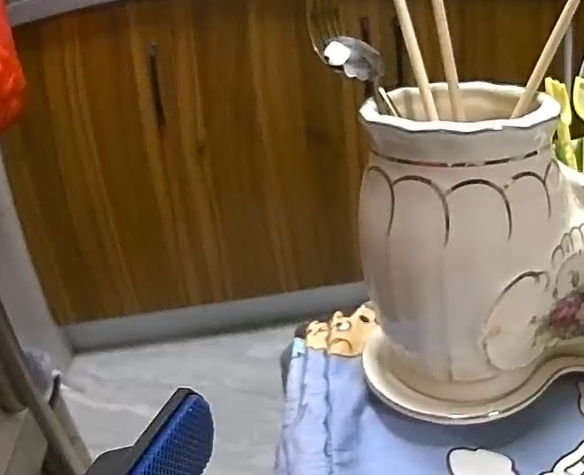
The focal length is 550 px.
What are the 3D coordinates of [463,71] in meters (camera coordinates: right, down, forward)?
(0.331, -0.335, 1.016)

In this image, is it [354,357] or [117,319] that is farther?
[117,319]

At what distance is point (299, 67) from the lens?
997mm

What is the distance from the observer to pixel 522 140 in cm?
18.3

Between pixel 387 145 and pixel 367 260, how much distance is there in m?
0.06

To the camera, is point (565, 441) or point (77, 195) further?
point (77, 195)

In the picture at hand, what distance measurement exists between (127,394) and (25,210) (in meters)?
0.44

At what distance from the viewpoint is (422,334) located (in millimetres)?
225

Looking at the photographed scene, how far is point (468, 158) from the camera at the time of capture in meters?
0.19

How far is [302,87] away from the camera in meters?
1.01

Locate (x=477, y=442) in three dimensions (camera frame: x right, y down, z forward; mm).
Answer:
(84, 98, 235)

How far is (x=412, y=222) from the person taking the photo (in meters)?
0.20

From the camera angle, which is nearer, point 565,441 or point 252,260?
point 565,441

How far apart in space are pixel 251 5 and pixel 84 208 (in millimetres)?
519

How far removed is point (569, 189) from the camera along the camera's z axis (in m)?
0.22

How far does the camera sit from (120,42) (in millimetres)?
951

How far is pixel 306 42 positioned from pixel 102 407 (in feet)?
2.74

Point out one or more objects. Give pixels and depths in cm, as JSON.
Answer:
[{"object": "cream ceramic two-cup utensil holder", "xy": [503, 247], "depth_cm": 19.4}]
